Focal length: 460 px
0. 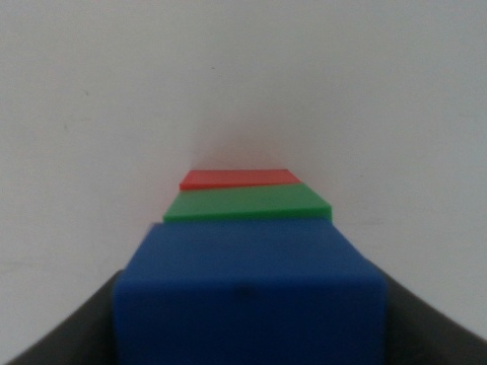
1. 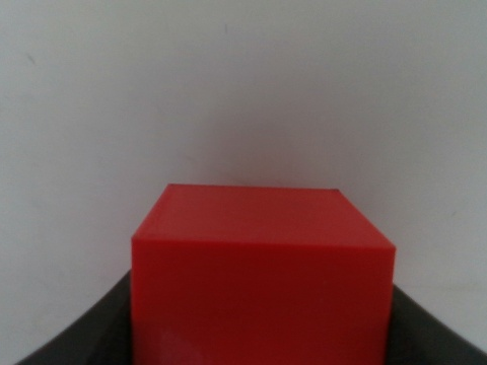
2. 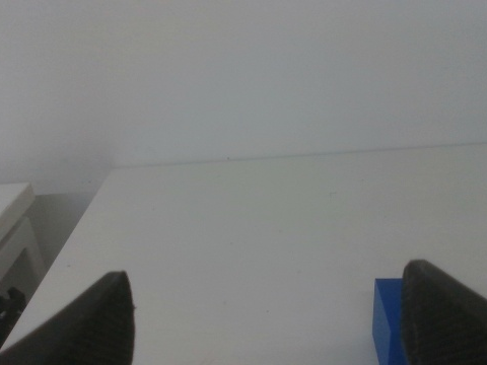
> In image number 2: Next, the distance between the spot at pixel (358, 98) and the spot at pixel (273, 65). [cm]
12.0 cm.
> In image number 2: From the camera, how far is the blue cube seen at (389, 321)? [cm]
28.6 cm.
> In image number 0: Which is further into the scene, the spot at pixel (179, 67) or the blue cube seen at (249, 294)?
The spot at pixel (179, 67).
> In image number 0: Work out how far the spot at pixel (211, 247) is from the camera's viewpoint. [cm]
11.8 cm.
